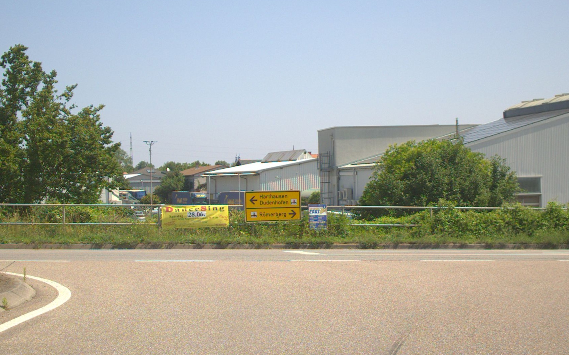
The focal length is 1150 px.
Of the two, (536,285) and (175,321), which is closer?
(175,321)

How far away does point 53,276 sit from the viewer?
1850 cm

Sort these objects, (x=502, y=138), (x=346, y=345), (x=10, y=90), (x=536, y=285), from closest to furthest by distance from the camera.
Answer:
1. (x=346, y=345)
2. (x=536, y=285)
3. (x=10, y=90)
4. (x=502, y=138)

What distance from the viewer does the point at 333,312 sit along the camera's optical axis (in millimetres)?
12904

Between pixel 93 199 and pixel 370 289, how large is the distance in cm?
2512

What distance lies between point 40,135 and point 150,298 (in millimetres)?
25720

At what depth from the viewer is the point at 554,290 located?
53.1 ft

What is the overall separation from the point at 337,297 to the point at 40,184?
25.0 meters

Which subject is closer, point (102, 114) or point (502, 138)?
point (102, 114)

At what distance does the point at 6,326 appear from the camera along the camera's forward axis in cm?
1155

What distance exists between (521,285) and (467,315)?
4.73m

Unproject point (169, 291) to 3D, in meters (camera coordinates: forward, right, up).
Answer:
(15.76, -1.57, -1.55)

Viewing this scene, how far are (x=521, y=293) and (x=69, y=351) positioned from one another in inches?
301

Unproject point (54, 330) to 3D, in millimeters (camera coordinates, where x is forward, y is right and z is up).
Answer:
(11375, -2270, -1507)

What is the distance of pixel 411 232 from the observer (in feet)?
124

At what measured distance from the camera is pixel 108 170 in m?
39.5

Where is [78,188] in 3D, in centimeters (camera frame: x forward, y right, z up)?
(3994, -715, -37)

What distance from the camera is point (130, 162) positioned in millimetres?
42129

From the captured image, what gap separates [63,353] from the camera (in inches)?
388

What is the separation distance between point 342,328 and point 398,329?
571mm

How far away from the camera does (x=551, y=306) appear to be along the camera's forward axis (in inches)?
548

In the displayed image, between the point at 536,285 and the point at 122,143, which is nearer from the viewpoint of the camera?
the point at 536,285

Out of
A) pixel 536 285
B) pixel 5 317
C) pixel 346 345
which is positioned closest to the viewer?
pixel 346 345
